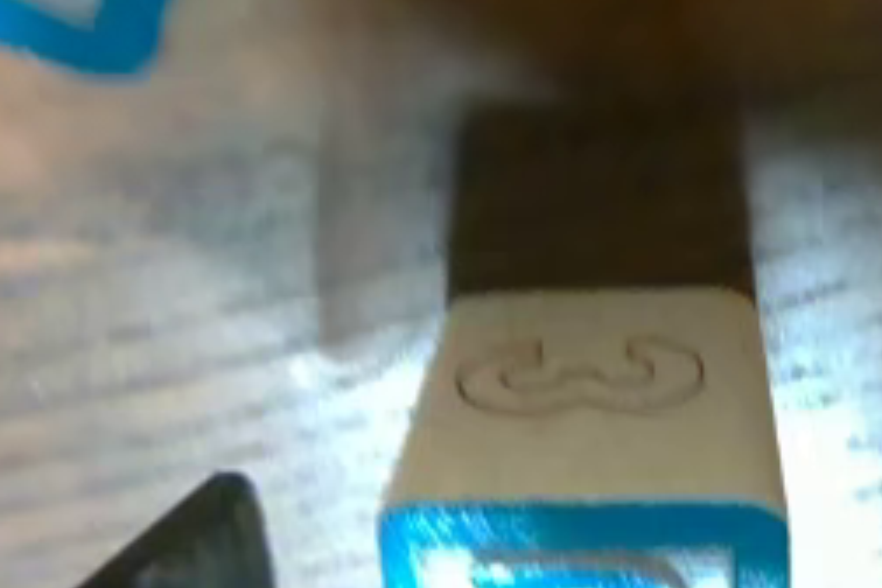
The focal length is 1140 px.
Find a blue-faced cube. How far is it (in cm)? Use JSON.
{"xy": [586, 491], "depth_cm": 8.0}
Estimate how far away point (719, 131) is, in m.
0.10
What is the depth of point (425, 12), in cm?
9.8
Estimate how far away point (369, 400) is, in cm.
11.3
